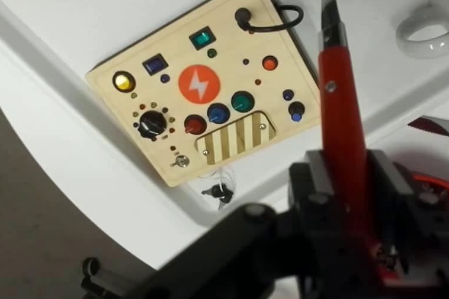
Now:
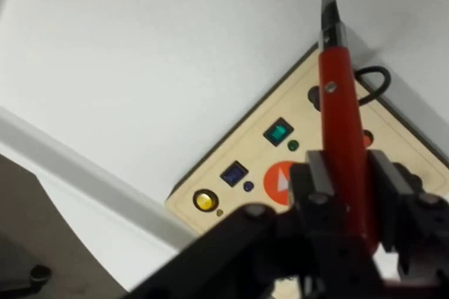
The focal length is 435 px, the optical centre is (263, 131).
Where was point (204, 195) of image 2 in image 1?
[123, 77]
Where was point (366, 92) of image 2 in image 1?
[281, 22]
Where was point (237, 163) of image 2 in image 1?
[159, 56]
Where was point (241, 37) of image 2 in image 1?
out of view
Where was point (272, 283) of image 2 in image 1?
on the gripper
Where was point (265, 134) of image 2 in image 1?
[190, 37]
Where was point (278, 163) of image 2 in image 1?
[196, 65]
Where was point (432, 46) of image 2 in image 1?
[344, 3]
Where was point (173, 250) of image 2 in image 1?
[83, 120]
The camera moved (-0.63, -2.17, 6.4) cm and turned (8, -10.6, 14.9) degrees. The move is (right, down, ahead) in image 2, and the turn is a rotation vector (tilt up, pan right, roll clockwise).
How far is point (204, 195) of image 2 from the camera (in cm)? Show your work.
Match in image 1: (123, 77)
Lens distortion: small
With the camera's turn undone = (123, 77) rotated by (-8, 10.6, -14.9) degrees = (206, 164)
Parallax in y = 164 - 195 = -31 px
Pixels from centre = 164 - 131 = 33 px
Depth = (focal length * move down - pixels from centre * move ahead) / parallax = (435 * (-2.17) - 33 * 6.4) / (-31) = (-943.95 - 211.2) / (-31) = -1155.15 / (-31) = 37.3 cm
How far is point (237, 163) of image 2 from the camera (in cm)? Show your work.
Match in image 1: (159, 56)
Lens distortion: small
With the camera's turn undone = (159, 56) rotated by (-8, 10.6, -14.9) degrees = (234, 136)
Parallax in y = 136 - 163 = -27 px
Pixels from centre = 136 - 131 = 5 px
Depth = (focal length * move down - pixels from centre * move ahead) / parallax = (435 * (-2.17) - 5 * 6.4) / (-27) = (-943.95 - 32) / (-27) = -975.95 / (-27) = 36.1 cm
